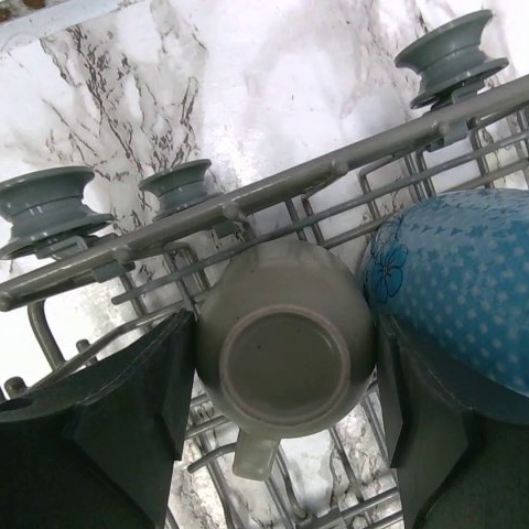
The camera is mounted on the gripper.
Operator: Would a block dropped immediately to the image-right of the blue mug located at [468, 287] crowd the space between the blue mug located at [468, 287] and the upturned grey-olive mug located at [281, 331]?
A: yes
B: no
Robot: B
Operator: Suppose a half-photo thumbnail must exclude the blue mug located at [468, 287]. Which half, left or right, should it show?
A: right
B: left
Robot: B
